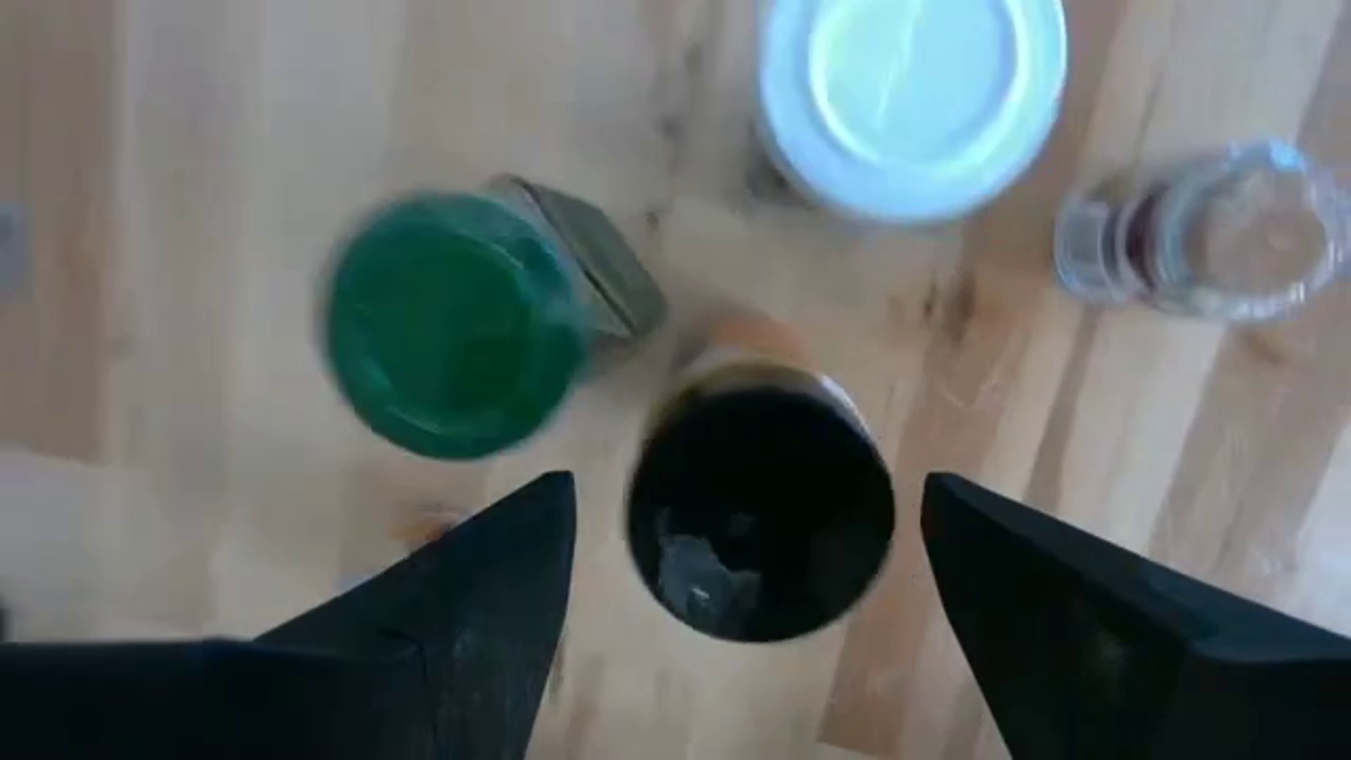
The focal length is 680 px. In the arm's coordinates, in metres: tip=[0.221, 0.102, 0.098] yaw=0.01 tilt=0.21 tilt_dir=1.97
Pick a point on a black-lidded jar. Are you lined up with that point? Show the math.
Black-lidded jar: at (760, 518)
Going straight down, the gripper lands at: (753, 498)
Gap right in the image ≈ 0.001 m
Gap up in the image ≈ -0.003 m
Image right, in the arm's axes = (cos(yaw), sin(yaw)) = (cos(0.01), sin(0.01)) = (1.000, 0.010)
Image up, in the arm's axes = (-sin(yaw), cos(yaw)) = (-0.010, 1.000)
Move = gap right * image right + gap up * image up = 0.001 * (1.000, 0.010) + (-0.003) * (-0.010, 1.000) = (0.001, -0.003) m
Goal = tip + move = (0.221, 0.102) + (0.001, -0.003) = (0.222, 0.099) m
Length of the move = sqrt(0.001^2 + (-0.003)^2) = 0.003 m
Lined up (within 0.02 m)? 0.003 < 0.02, so yes
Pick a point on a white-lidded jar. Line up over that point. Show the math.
White-lidded jar: at (912, 96)
Going straight down, the gripper lands at: (753, 498)
Gap right in the image ≈ 0.024 m
Gap up in the image ≈ 0.062 m
Image right, in the arm's axes = (cos(yaw), sin(yaw)) = (cos(0.01), sin(0.01)) = (1.000, 0.010)
Image up, in the arm's axes = (-sin(yaw), cos(yaw)) = (-0.010, 1.000)
Move = gap right * image right + gap up * image up = 0.024 * (1.000, 0.010) + 0.062 * (-0.010, 1.000) = (0.023, 0.062) m
Goal = tip + move = (0.221, 0.102) + (0.023, 0.062) = (0.244, 0.164) m
Length of the move = sqrt(0.023^2 + 0.062^2) = 0.066 m
Lined up before moving (within 0.02 m)? 0.066 >= 0.02, so no
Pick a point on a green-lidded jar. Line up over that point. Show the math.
Green-lidded jar: at (454, 317)
Going straight down, the gripper lands at: (753, 498)
Gap right in the image ≈ -0.048 m
Gap up in the image ≈ 0.028 m
Image right, in the arm's axes = (cos(yaw), sin(yaw)) = (cos(0.01), sin(0.01)) = (1.000, 0.010)
Image up, in the arm's axes = (-sin(yaw), cos(yaw)) = (-0.010, 1.000)
Move = gap right * image right + gap up * image up = -0.048 * (1.000, 0.010) + 0.028 * (-0.010, 1.000) = (-0.048, 0.028) m
Goal = tip + move = (0.221, 0.102) + (-0.048, 0.028) = (0.173, 0.130) m
Length of the move = sqrt((-0.048)^2 + 0.028^2) = 0.056 m
Lined up before moving (within 0.02 m)? 0.056 >= 0.02, so no
